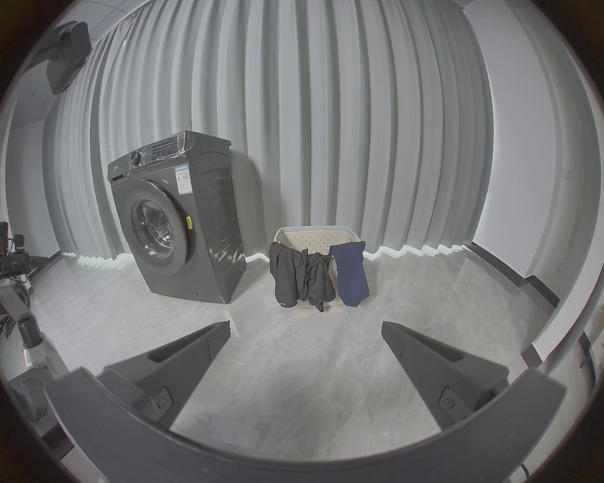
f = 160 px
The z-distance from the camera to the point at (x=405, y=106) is 32.3 inches.
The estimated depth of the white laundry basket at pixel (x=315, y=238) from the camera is 35.2 inches.
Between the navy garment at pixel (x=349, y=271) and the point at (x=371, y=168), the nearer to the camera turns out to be the navy garment at pixel (x=349, y=271).
